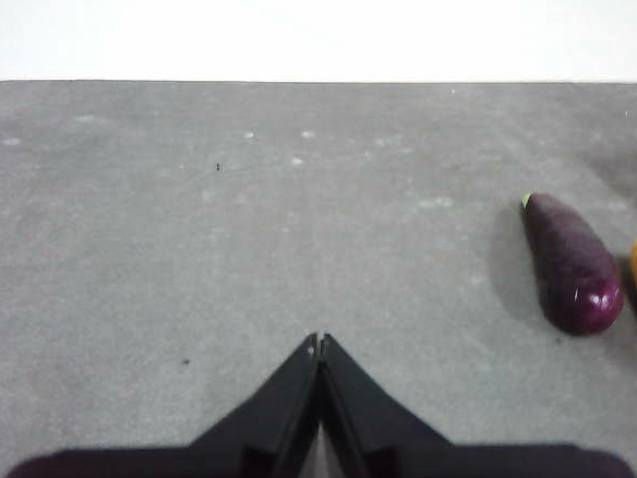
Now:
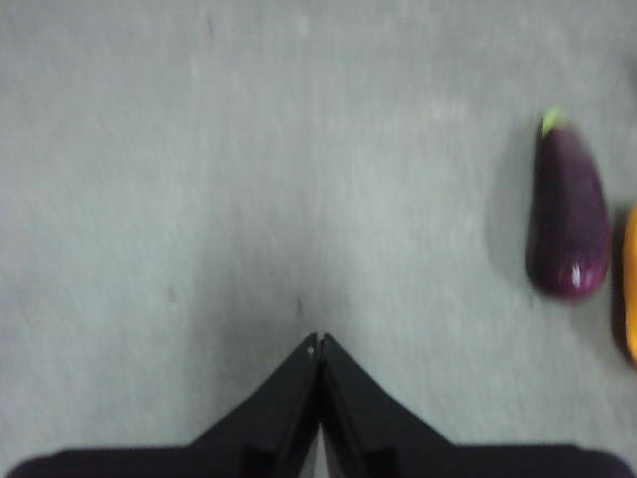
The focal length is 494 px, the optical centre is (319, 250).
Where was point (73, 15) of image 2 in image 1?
[100, 171]
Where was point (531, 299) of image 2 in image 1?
[559, 339]
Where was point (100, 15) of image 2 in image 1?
[123, 169]
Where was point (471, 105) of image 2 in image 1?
[455, 198]
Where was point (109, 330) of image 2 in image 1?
[120, 398]
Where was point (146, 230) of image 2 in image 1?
[160, 312]
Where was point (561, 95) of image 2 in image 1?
[534, 185]
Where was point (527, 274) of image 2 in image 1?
[547, 318]
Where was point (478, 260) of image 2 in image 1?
[493, 309]
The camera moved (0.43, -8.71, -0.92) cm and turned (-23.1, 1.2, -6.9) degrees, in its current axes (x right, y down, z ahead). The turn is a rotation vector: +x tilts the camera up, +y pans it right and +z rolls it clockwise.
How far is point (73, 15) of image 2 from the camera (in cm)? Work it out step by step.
Same point in image 1: (100, 171)
Lens distortion: small
With the camera's turn undone = (100, 171) rotated by (23.1, -1.2, 6.9) degrees = (73, -97)
Shift in y = -97 - 15 = -112 px
Pixels from centre = -97 - 250 = -347 px
Depth = (focal length × move down - pixels from centre × move ahead) / shift = (494 × (-8.71) - (-347) × (-0.92)) / (-112) = (-4302.74 - 319.24) / (-112) = -4621.98 / (-112) = 41.3 cm
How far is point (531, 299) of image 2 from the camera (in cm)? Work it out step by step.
Same point in image 1: (559, 339)
Lens distortion: small
With the camera's turn undone = (559, 339) rotated by (23.1, -1.2, 6.9) degrees = (546, 165)
Shift in y = 165 - 299 = -134 px
Pixels from centre = 165 - 250 = -85 px
Depth = (focal length × move down - pixels from centre × move ahead) / shift = (494 × (-8.71) - (-85) × (-0.92)) / (-134) = (-4302.74 - 78.2) / (-134) = -4380.94 / (-134) = 32.7 cm
